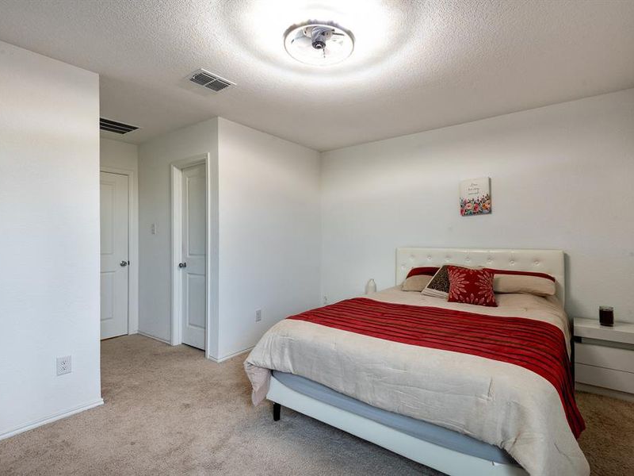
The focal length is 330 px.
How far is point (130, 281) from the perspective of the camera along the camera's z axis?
4.29m

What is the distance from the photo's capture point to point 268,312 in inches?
152

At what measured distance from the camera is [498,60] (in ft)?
7.27

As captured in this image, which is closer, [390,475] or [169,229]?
[390,475]

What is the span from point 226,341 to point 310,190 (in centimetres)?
217

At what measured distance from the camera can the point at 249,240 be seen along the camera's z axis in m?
3.63

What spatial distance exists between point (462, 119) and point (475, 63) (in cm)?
114

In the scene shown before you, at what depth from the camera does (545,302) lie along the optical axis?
2557 mm

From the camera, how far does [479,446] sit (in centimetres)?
137

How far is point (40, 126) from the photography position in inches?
88.8

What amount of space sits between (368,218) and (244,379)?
7.69ft

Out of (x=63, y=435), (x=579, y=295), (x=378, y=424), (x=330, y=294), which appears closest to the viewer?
(x=378, y=424)

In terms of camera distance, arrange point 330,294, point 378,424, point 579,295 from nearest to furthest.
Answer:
point 378,424 < point 579,295 < point 330,294

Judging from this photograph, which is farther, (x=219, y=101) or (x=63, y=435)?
(x=219, y=101)

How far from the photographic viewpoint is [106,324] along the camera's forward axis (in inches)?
161

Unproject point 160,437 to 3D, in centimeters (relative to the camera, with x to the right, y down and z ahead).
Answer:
(-94, 121, 207)

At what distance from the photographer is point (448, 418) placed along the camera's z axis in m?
1.39

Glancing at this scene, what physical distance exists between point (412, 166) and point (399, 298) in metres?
1.71

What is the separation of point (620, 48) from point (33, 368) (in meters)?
4.26

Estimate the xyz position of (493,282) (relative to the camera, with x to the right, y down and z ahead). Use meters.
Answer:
(1.54, 0.38, 2.85)

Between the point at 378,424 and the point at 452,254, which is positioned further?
the point at 452,254

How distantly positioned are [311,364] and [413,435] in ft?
2.05

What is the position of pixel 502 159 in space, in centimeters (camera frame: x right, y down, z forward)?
(183, -78, 322)
